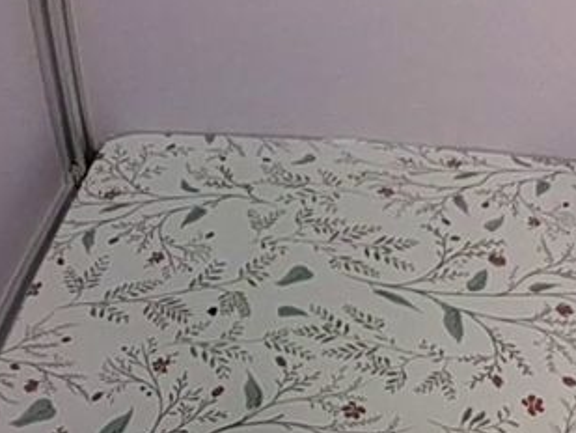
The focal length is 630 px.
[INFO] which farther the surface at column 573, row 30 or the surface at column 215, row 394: the surface at column 573, row 30
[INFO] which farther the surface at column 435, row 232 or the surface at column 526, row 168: the surface at column 526, row 168
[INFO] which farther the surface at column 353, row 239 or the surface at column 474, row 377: the surface at column 353, row 239
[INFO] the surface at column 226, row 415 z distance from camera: 405 mm
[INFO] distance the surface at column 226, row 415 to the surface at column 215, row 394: 18 mm
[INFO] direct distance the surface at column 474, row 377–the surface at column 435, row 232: 159 mm
